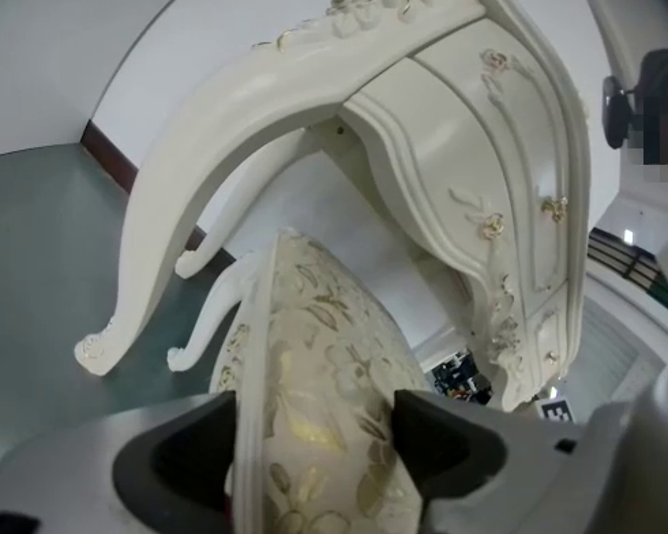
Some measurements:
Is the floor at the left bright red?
No, the floor at the left is a dull grey-green.

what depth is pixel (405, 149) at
14.3 centimetres

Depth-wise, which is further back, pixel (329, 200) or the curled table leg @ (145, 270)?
pixel (329, 200)

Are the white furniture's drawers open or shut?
The drawers are shut.

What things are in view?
A white carved dressing table with drawers, a cream padded piece with a gold floral pattern, gripper jaws, a grey-green floor and white walls are in view.

